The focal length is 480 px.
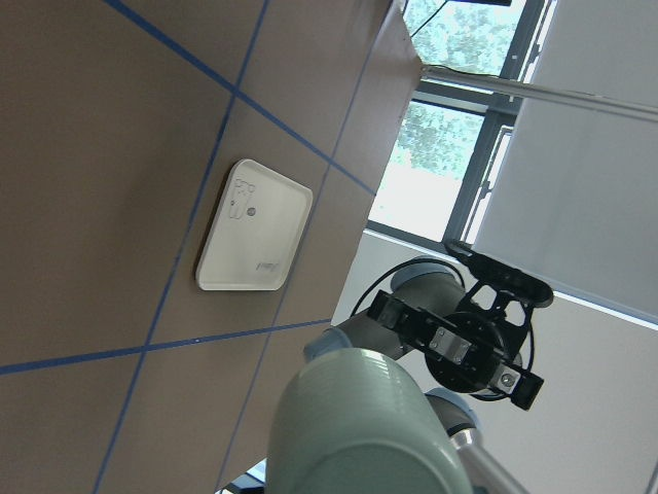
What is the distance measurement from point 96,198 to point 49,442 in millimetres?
315

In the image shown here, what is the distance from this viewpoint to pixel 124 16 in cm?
49.4

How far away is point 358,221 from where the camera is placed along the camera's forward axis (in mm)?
1349

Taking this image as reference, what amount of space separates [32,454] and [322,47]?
30.02 inches

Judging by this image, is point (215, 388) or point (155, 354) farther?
point (215, 388)

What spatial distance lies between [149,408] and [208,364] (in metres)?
0.14

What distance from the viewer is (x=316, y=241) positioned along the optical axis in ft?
3.73

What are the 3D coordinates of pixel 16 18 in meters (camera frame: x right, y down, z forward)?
(-0.265, -0.196, 0.403)

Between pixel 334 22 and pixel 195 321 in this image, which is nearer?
pixel 195 321

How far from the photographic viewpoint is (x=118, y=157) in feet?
1.79

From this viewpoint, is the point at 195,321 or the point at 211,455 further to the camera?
the point at 211,455

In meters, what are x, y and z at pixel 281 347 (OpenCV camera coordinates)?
(-0.116, 0.238, 1.155)

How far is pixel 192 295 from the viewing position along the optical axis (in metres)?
0.76

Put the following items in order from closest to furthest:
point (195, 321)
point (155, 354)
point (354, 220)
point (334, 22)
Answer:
point (155, 354), point (195, 321), point (334, 22), point (354, 220)

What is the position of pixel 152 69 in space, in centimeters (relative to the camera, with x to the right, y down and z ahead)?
(-20.3, -20.7, 54.9)

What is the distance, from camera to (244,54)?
0.68 m

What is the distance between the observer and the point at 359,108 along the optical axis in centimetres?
109.5

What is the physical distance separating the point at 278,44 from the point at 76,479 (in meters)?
0.70

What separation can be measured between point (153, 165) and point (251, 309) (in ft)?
1.41

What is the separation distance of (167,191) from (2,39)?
26.4cm

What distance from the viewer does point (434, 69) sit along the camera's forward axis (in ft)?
4.50

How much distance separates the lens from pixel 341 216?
1.23 meters

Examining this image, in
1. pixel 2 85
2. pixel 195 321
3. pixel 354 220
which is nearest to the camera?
pixel 2 85
